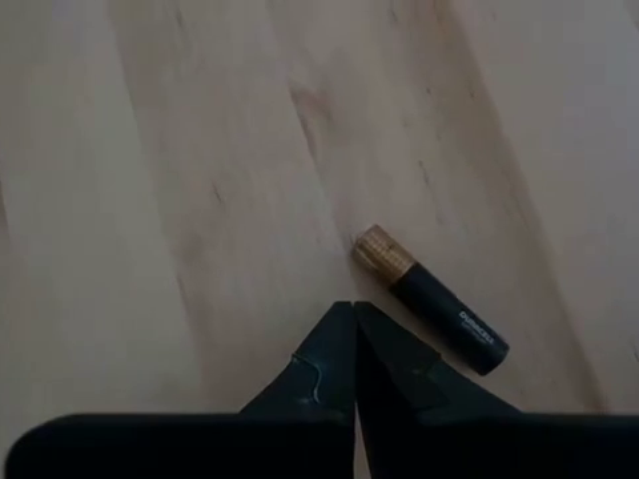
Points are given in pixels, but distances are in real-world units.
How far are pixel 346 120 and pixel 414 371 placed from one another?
7.5 cm

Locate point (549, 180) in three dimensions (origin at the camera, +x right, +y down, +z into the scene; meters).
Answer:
(0.058, -0.015, 0.110)

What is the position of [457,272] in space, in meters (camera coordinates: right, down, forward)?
(0.035, 0.008, 0.110)

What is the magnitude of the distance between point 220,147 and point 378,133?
4.5 cm

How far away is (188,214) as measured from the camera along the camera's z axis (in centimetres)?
12.1

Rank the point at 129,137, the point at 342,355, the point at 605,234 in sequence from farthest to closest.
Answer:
the point at 129,137 → the point at 605,234 → the point at 342,355

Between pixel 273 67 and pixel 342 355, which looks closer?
pixel 342 355

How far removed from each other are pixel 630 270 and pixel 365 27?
0.307ft

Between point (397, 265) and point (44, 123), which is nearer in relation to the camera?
point (397, 265)

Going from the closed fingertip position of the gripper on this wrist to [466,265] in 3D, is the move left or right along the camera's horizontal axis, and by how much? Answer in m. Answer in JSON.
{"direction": "right", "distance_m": 0.029}

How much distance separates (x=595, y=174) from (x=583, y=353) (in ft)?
0.14

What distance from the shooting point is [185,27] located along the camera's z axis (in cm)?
13.0

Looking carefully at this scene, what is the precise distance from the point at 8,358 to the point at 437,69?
0.15 meters

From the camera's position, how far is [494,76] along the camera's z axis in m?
0.12

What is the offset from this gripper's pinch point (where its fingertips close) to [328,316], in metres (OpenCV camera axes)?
(-0.006, -0.003, -0.017)

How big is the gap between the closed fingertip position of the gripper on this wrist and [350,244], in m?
0.02

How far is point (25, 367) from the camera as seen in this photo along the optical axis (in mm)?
121

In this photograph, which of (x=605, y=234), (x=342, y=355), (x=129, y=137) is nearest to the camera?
(x=342, y=355)

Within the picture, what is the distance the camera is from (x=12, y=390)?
0.12 m

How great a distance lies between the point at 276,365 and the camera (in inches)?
4.42

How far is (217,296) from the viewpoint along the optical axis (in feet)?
0.38

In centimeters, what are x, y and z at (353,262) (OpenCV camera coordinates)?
(0.9, 0.6, 11.3)

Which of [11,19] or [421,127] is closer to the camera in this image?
[421,127]

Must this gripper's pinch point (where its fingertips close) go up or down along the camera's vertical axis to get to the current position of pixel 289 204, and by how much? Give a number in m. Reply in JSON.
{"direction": "up", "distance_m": 0.029}

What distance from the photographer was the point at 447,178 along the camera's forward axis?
11.3cm

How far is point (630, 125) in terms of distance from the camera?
0.359 ft

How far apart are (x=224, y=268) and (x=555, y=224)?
8.6 centimetres
